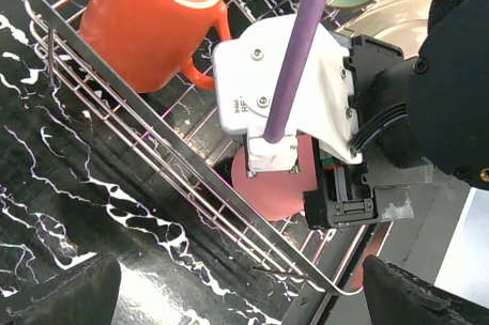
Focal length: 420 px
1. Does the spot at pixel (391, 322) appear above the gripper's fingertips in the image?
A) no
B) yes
A
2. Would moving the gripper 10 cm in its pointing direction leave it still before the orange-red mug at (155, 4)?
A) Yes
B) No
A
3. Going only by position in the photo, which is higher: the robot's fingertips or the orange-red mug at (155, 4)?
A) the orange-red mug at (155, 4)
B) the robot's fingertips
A
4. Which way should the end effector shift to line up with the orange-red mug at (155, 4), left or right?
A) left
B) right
A
